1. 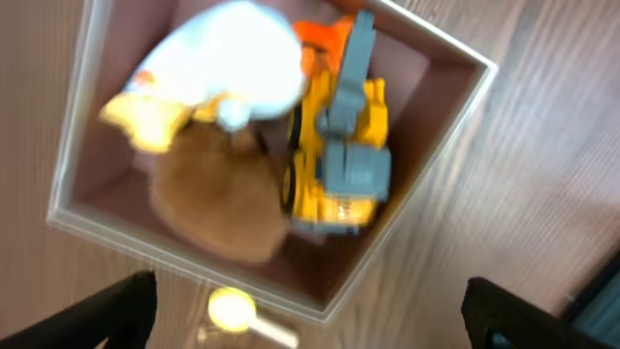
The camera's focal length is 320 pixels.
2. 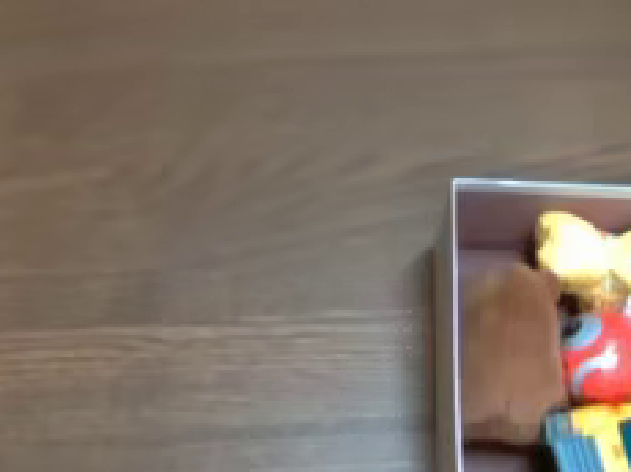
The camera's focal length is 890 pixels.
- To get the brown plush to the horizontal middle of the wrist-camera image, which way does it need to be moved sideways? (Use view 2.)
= left
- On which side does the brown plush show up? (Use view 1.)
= left
